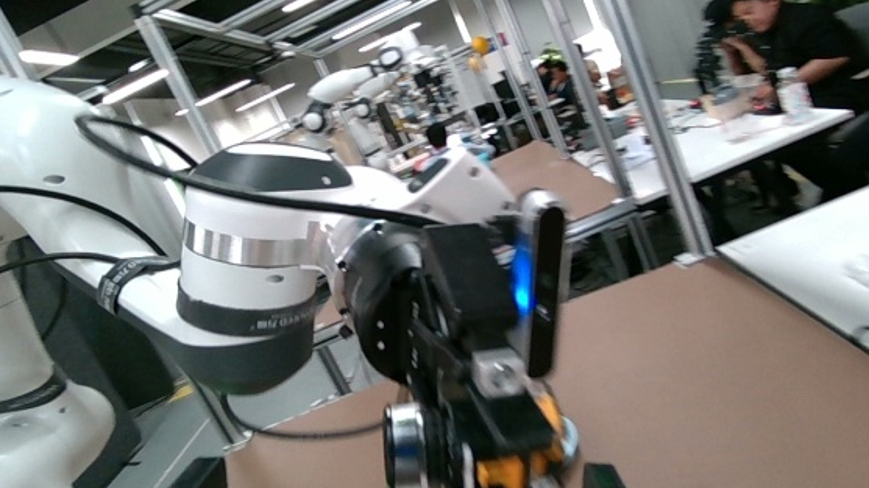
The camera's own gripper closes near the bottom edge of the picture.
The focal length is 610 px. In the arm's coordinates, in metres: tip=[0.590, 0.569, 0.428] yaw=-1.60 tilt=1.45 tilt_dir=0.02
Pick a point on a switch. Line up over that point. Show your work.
Switch: pixel (517, 468)
Where the gripper would land: below the picture
Error right in the picture ≈ 0.012 m
Error up in the picture ≈ 0.103 m
Picture right, in the arm's axes = (cos(yaw), sin(yaw)) = (cos(-1.60), sin(-1.60)) = (-0.029, -1.000)
Picture up, in the arm's axes = (-sin(yaw), cos(yaw)) = (1.000, -0.029)
Move = error right · picture right + error up · picture up = 0.012 · (-0.029, -1.000) + 0.103 · (1.000, -0.029) = (0.103, -0.015) m
New position = tip + move = (0.590, 0.569) + (0.103, -0.015) = (0.693, 0.554) m
Distance to move = √(0.103² + (-0.015)²) = 0.104 m
Already lined up (within 0.02 m)? 0.104 ≥ 0.02, so no
